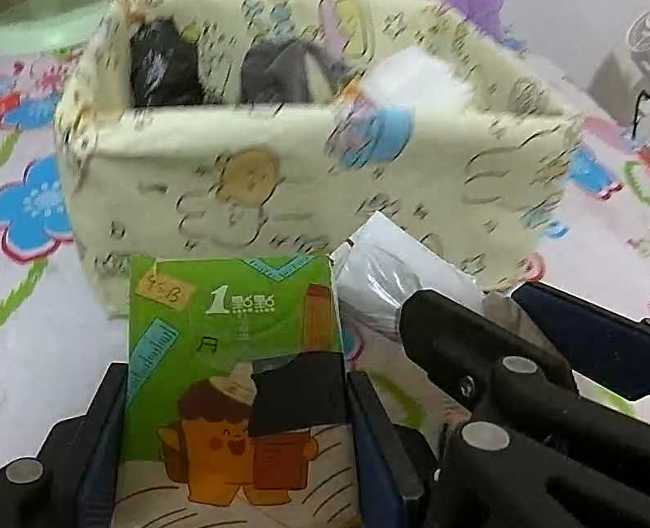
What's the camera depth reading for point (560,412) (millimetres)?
72 mm
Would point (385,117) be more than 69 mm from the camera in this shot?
yep
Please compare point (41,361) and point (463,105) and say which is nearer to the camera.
point (41,361)
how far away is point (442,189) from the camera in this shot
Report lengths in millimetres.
179 mm
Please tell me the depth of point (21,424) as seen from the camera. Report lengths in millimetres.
160 mm
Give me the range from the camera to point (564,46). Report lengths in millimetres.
730 mm
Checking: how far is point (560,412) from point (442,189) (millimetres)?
119 mm
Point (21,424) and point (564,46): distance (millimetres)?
890 mm
